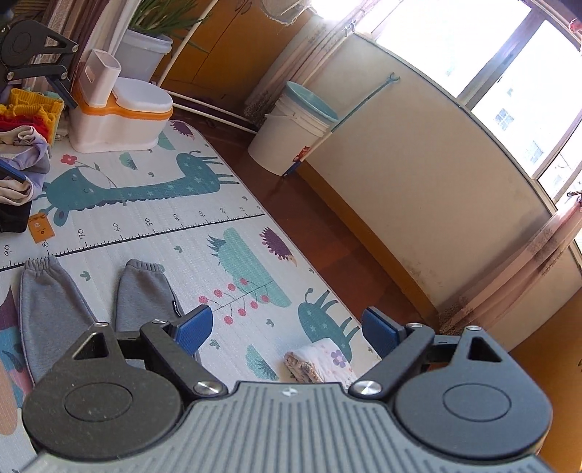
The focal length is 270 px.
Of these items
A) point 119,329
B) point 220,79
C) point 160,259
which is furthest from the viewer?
point 220,79

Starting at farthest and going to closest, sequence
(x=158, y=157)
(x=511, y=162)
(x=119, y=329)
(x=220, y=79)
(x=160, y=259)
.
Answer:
1. (x=220, y=79)
2. (x=511, y=162)
3. (x=158, y=157)
4. (x=160, y=259)
5. (x=119, y=329)

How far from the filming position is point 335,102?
4.928 ft

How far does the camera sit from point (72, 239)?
47.9 centimetres

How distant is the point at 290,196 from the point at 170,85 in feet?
3.304

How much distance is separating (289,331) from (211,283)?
253 millimetres

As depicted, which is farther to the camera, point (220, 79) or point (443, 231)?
point (220, 79)

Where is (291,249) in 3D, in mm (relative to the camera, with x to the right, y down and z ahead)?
(14, 18, 1031)

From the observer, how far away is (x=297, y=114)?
4.103ft

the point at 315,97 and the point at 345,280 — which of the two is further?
the point at 315,97

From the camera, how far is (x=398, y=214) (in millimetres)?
1439

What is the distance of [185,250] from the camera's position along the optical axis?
27.52 inches

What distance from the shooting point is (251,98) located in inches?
67.17

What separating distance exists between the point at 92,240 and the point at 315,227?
99.4cm

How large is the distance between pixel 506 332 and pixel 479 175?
0.924m

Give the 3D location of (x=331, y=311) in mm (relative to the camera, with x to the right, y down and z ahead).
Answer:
(152, 232, 917)

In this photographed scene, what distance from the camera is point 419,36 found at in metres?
1.195

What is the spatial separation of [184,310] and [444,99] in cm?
160.6

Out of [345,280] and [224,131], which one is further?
[224,131]

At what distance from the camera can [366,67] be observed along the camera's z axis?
136.0 centimetres

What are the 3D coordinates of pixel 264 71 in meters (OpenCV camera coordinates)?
(-0.170, -1.260, 1.671)

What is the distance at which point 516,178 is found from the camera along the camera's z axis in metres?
1.040

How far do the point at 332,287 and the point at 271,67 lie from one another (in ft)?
5.274
